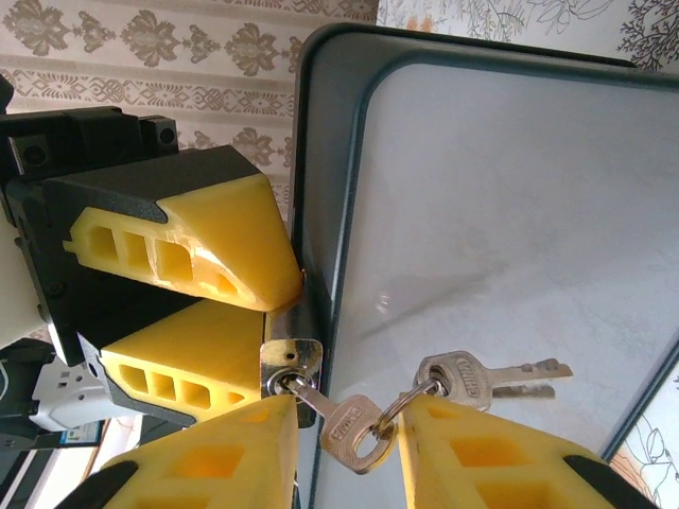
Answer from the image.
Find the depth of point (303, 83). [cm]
12.5 centimetres
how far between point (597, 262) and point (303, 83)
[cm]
10.0 centimetres
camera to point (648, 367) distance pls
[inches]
5.8 inches
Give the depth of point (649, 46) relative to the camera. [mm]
153 millimetres
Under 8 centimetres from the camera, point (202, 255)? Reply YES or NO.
NO
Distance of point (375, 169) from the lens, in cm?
8.7 centimetres
